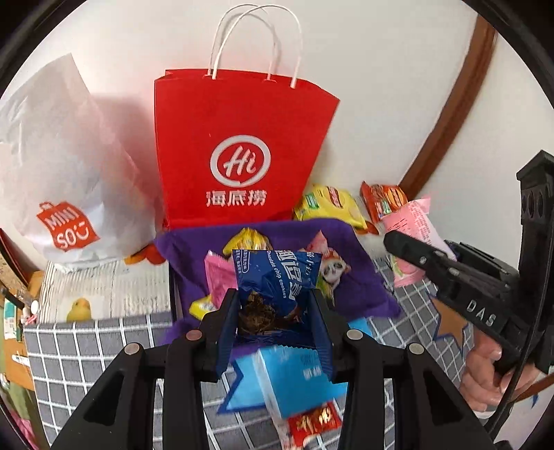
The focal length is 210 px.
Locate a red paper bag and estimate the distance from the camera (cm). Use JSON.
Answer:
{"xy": [242, 152], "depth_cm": 26.7}

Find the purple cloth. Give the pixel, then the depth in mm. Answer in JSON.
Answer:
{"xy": [360, 277], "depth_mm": 357}

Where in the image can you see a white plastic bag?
(59, 180)

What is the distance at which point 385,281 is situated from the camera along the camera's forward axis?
1.256 feet

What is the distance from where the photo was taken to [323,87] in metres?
0.30

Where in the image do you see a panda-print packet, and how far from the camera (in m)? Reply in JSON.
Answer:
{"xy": [334, 270], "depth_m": 0.330}

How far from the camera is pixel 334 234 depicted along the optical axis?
41.4 cm

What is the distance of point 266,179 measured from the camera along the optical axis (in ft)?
1.03

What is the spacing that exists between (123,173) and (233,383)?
31.6cm

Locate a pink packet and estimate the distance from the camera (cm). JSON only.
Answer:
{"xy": [220, 282], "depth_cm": 25.1}

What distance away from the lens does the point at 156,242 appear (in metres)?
0.29

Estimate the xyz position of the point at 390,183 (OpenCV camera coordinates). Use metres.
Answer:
(0.384, -0.188, 0.602)

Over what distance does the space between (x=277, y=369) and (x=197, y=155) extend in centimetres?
27.4

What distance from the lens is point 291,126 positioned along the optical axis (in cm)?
25.0

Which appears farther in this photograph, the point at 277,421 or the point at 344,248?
the point at 344,248

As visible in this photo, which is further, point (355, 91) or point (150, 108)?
point (355, 91)

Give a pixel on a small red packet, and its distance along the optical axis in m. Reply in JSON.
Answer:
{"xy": [315, 421], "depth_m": 0.186}

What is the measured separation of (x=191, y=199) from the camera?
0.991 ft

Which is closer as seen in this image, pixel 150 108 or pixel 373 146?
pixel 150 108

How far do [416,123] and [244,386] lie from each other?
693 mm

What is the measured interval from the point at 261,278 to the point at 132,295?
26.7 cm

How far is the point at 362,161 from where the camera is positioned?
0.49 metres

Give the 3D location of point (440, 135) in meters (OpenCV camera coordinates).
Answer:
(0.495, -0.311, 0.424)
